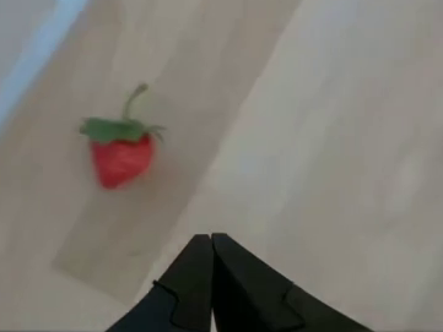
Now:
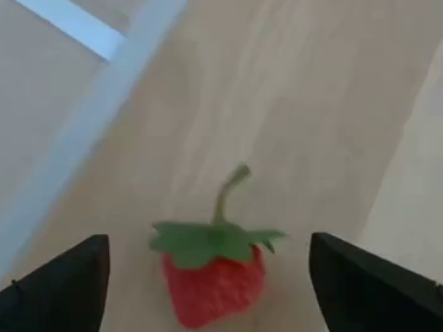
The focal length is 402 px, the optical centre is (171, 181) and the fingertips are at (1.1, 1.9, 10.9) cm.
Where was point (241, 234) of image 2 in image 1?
[140, 127]
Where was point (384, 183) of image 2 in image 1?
[242, 103]
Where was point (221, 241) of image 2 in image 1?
[126, 130]
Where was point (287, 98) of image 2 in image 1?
[183, 37]
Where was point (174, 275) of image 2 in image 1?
[93, 150]
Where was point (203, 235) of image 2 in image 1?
[116, 127]
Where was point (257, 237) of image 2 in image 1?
[150, 129]
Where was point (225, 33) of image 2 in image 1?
out of view
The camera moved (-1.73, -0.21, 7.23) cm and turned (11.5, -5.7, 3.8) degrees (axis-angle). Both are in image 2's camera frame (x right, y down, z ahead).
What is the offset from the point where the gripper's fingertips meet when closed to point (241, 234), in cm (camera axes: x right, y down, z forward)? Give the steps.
In image 1: (140, 127)
Lens distortion: small
With the camera's turn undone = (140, 127) rotated by (-11.5, 5.7, -3.8) degrees = (179, 209)
Disparity in x = 179 - 241 = -62 px
Pixels from centre = 179 - 171 = 8 px
Depth = (focal length · move right - pixels from centre · move ahead) / disparity = (402 · (-1.73) - 8 · 7.23) / (-62) = (-695.46 - 57.84) / (-62) = -753.3 / (-62) = 12.1 cm
Right of the camera = (x - centre x) · depth / focal length = (241 - 171) · 12.1 / 402 = 2.1 cm
Down from the camera = (y - centre y) · depth / focal length = (234 - 181) · 12.1 / 402 = 1.6 cm
From the fingertips = (right, down, depth) - fingertips = (2.1, 1.6, 12.1) - (1.1, 1.9, 10.9) = (1.0, -0.3, 1.2) cm
Between the fingers? maybe
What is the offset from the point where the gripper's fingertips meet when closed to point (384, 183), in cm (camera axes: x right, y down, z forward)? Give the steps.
In image 1: (242, 103)
Lens distortion: small
With the camera's turn undone = (242, 103) rotated by (-11.5, 5.7, -3.8) degrees = (280, 178)
Disparity in x = 280 - 384 = -104 px
Pixels from centre = 280 - 171 = 109 px
Depth = (focal length · move right - pixels from centre · move ahead) / disparity = (402 · (-1.73) - 109 · 7.23) / (-104) = (-695.46 - 788.07) / (-104) = -1483.53 / (-104) = 14.3 cm
Right of the camera = (x - centre x) · depth / focal length = (384 - 171) · 14.3 / 402 = 7.6 cm
Down from the camera = (y - centre y) · depth / focal length = (183 - 181) · 14.3 / 402 = 0.1 cm
From the fingertips = (right, down, depth) - fingertips = (7.6, 0.1, 14.3) - (1.1, 1.9, 10.9) = (6.5, -1.8, 3.4) cm
Between the fingers? no
